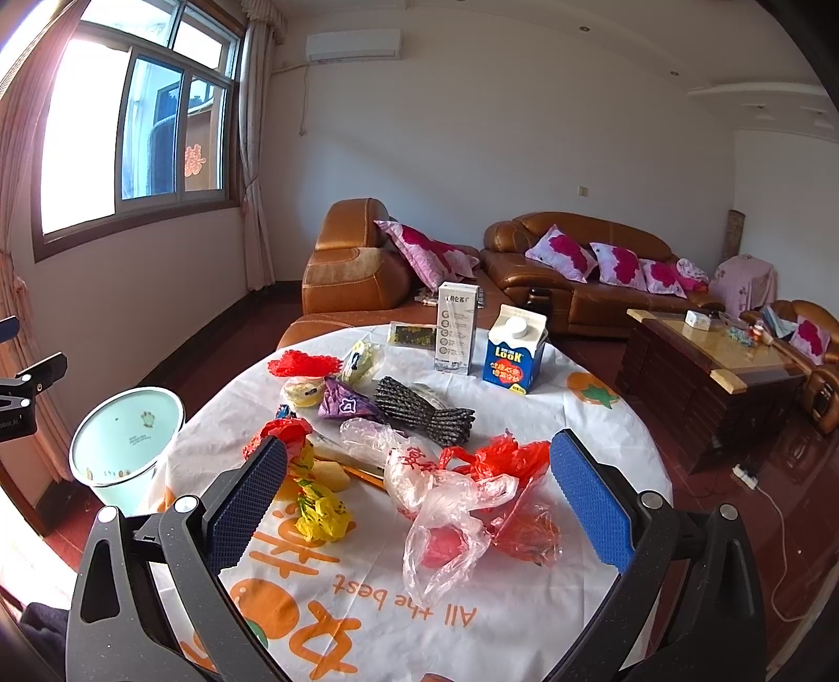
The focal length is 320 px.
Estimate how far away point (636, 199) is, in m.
2.45
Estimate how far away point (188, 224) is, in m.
1.55
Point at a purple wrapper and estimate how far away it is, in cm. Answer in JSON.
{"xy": [342, 403], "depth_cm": 36.2}
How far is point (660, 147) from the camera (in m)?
2.15
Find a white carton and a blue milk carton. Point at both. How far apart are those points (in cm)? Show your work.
White carton: at (455, 299), depth ≈ 44.9 cm
Blue milk carton: at (519, 332), depth ≈ 41.9 cm
Offset across the image ≈ 9.6 cm
Depth offset = 44.9 − 41.9 = 3.0 cm
Distance = √(offset across the image² + depth offset²) = √(9.6² + 3.0²) = 10.1 cm
